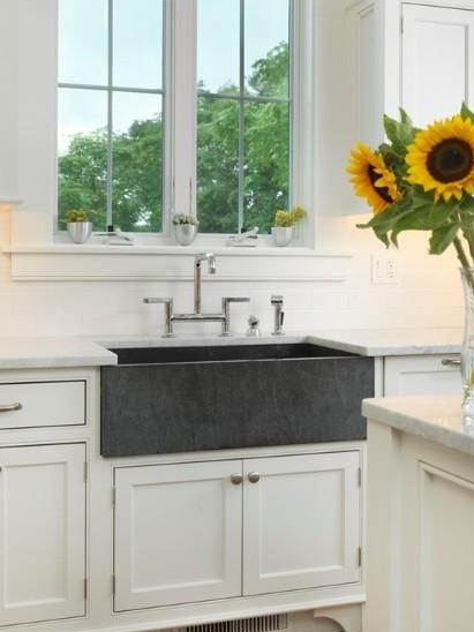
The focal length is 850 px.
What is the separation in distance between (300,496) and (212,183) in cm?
133

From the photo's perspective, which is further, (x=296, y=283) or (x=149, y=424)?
(x=296, y=283)

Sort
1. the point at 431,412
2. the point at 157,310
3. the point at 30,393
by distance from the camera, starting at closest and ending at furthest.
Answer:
1. the point at 431,412
2. the point at 30,393
3. the point at 157,310

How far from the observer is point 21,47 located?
2991 millimetres

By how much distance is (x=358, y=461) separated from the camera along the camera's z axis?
2707mm

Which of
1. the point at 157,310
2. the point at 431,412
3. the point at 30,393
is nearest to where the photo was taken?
the point at 431,412

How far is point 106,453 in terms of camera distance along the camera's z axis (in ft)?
8.05

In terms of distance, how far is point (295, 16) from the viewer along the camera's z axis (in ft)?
11.3

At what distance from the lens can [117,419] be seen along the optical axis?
245cm

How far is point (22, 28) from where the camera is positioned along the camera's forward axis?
299 centimetres

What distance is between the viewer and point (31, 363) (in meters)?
2.38

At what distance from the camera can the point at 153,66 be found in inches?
129

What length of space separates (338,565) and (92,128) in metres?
1.81

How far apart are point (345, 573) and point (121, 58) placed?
2.05 m

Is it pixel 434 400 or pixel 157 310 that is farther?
pixel 157 310

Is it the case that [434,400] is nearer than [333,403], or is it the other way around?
[434,400]

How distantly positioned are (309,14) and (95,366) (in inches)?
71.1

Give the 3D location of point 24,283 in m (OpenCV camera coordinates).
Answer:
(-0.75, -0.12, 3.00)

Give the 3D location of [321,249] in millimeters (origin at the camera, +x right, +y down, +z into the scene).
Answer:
(337, -265, 3366)

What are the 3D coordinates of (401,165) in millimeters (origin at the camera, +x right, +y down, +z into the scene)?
(246, -224, 1245)

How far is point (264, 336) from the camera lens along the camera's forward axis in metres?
3.14

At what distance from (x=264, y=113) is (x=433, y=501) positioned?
92.9 inches

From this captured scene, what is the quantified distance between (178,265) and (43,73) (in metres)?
0.85
